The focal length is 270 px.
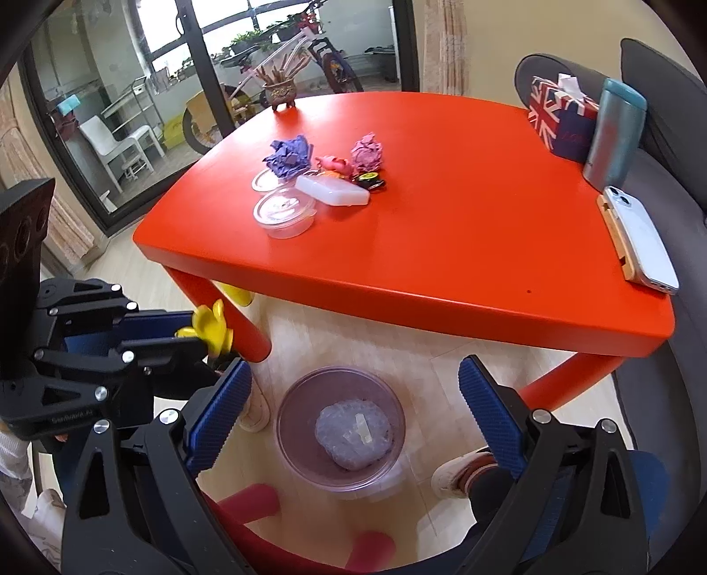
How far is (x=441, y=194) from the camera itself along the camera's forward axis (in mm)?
254

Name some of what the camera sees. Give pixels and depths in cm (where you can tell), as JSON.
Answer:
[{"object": "red table", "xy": [442, 265], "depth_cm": 20.3}, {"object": "clear round bin", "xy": [287, 398]}, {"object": "pink paper ball", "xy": [366, 152], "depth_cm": 26.7}, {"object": "purple paper ball", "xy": [288, 156], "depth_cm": 24.3}, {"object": "small plant pot", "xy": [280, 92], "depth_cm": 48.1}, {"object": "stand", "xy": [617, 242]}]

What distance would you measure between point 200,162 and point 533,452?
587 millimetres

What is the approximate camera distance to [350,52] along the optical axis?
204.3 centimetres

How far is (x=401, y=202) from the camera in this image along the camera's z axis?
25.4 centimetres

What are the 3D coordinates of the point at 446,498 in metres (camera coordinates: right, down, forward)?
(0.193, 0.438, 0.414)

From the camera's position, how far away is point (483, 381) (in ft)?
0.299

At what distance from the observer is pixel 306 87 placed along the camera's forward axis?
2.203 meters

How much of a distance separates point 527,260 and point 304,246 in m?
0.194

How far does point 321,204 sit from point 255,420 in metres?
0.536

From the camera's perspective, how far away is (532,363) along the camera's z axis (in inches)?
22.46

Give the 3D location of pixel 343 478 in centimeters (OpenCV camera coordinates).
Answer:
(-1.7, 34.0, 39.7)

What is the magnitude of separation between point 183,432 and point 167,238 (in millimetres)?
317

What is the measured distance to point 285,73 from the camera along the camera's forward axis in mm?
462

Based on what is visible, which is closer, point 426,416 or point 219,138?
point 426,416

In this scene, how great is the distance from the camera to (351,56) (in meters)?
2.077

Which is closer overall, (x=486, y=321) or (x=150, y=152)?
(x=486, y=321)

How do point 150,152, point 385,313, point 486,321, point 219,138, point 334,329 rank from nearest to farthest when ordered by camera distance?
point 486,321, point 385,313, point 334,329, point 219,138, point 150,152
